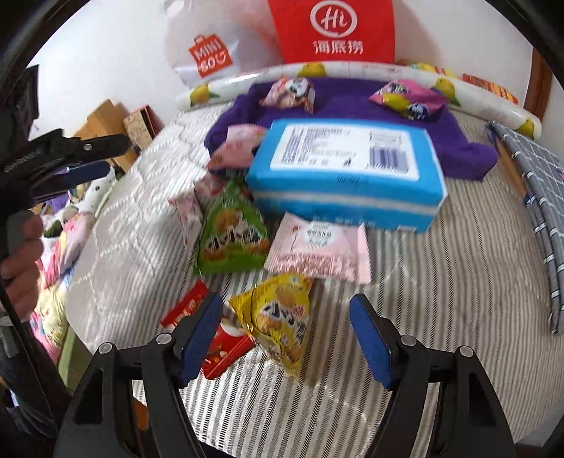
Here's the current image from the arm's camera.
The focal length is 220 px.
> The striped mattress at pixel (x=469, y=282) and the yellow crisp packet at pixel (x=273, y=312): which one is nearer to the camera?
The yellow crisp packet
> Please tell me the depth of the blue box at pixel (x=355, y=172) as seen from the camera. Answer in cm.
14.3 cm
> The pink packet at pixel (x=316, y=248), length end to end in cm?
7.7 cm
